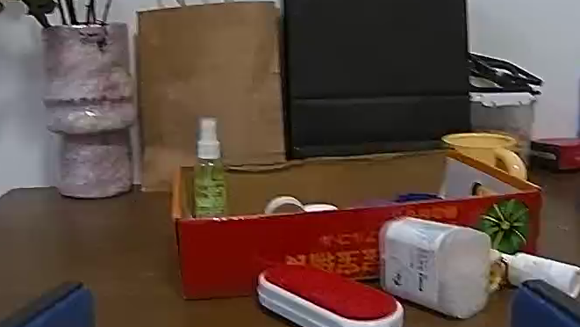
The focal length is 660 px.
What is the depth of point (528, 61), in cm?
103.5
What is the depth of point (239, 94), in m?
0.921
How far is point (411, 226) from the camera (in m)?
0.510
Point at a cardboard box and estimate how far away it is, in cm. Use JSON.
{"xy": [222, 254], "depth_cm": 52.6}
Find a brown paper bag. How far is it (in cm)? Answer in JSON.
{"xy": [208, 60], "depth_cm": 92.5}
